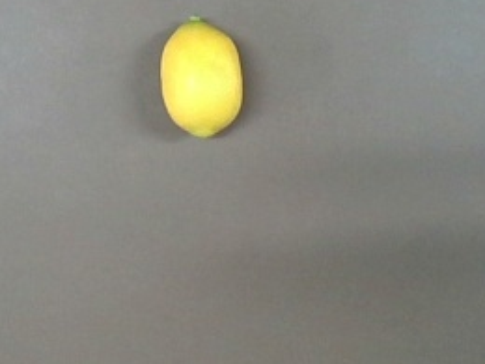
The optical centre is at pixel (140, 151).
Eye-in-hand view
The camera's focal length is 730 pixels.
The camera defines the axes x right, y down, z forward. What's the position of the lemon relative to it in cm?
(4.2, -6.0, 51.6)

